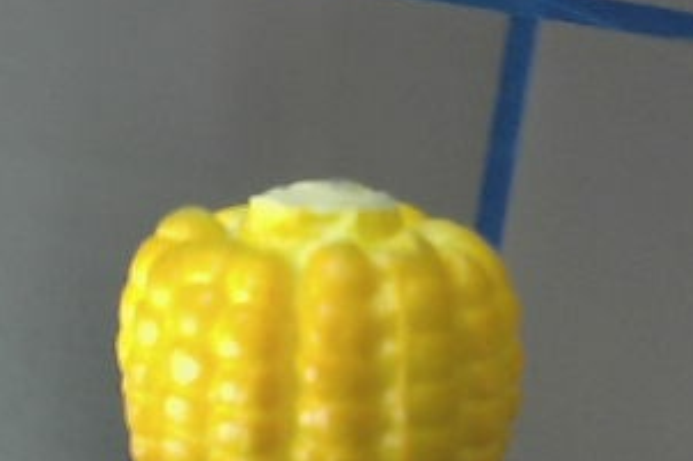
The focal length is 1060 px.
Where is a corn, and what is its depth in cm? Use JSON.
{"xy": [320, 349], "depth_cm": 11.1}
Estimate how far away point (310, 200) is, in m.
0.13
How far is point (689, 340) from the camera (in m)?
0.34
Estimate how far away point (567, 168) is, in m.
0.34
